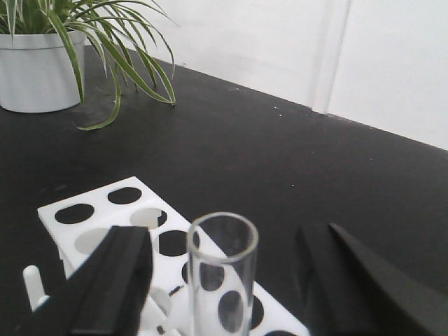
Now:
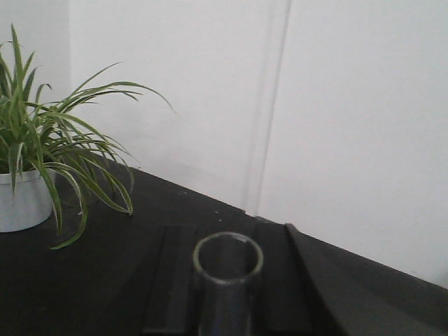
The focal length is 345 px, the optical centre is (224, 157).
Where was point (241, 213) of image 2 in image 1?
[306, 109]
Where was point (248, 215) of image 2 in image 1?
[315, 112]
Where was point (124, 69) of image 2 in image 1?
out of view
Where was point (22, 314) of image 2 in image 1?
[37, 191]
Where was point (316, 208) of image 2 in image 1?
[410, 99]
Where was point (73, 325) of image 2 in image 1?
hidden
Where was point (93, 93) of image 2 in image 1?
out of view
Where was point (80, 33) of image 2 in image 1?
out of view
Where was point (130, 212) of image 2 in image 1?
[172, 102]
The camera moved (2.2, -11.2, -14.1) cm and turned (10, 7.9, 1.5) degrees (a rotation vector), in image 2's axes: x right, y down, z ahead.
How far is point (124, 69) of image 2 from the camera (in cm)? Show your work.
Match in image 1: out of view, so can't triangulate
Estimated depth ≈ 100.9 cm
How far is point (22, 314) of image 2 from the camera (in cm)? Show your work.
Match in image 1: (37, 191)
Lens distortion: small
With the camera's turn undone = (37, 191) rotated by (-10, -7.9, -1.5) degrees = (-37, 266)
Disparity in x = -37 - 22 = -59 px
Pixels from centre = -37 - 224 = -261 px
Depth = (focal length * move right - pixels from centre * move ahead) / disparity = (345 * 2.2 - (-261) * (-14.1)) / (-59) = (759 - 3680.1) / (-59) = -2921.1 / (-59) = 49.5 cm
